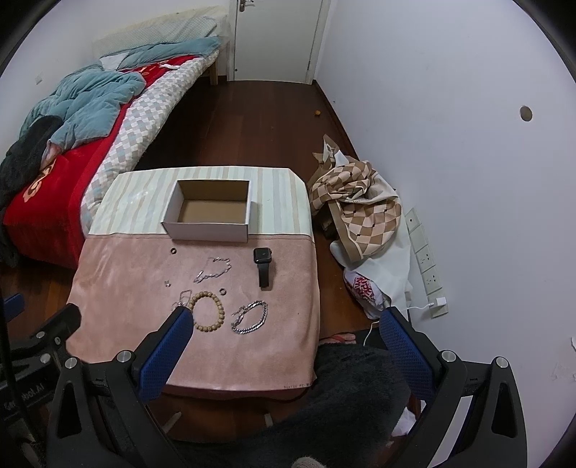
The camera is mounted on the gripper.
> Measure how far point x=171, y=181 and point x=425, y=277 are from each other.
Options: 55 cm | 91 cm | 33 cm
91 cm
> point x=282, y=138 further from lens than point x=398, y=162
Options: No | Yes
Yes
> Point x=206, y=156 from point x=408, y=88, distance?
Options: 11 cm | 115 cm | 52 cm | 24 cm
115 cm
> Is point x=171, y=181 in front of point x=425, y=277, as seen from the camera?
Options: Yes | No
Yes
